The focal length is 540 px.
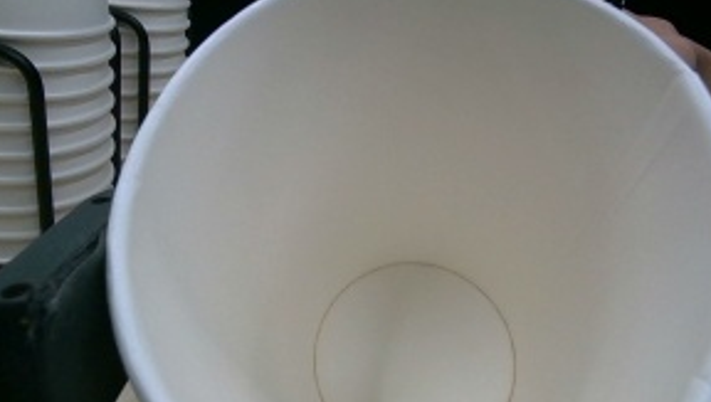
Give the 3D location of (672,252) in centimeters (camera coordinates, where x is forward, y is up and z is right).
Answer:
(7.2, -0.7, 4.2)

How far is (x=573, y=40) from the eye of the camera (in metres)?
0.08

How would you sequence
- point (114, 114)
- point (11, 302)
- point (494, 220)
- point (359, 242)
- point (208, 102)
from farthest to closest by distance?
1. point (114, 114)
2. point (359, 242)
3. point (494, 220)
4. point (208, 102)
5. point (11, 302)

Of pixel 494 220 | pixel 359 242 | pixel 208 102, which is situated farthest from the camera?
pixel 359 242

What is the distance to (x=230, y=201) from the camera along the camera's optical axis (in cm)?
9.3

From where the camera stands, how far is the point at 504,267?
0.380 ft

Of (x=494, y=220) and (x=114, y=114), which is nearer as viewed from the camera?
(x=494, y=220)

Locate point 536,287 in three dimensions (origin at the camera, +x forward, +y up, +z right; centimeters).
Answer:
(10.6, -1.7, 3.5)

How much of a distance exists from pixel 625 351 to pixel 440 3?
60mm

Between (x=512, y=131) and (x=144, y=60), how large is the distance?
0.897 feet

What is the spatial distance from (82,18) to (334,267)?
7.19 inches

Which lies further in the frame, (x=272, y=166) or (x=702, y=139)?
(x=272, y=166)

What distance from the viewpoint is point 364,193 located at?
0.12m

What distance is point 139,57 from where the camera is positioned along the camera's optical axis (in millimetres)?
309

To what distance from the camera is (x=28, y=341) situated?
0.06 meters

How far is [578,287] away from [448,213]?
0.03m

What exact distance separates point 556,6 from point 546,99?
0.050ft

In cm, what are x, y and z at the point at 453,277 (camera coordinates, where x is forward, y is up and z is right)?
(13.6, -1.9, 2.4)

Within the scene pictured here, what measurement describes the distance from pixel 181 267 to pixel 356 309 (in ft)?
0.22

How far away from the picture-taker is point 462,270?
133mm

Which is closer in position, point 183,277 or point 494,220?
point 183,277

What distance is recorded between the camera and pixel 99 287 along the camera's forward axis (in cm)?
7.1

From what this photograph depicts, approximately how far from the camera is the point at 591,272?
0.296 ft
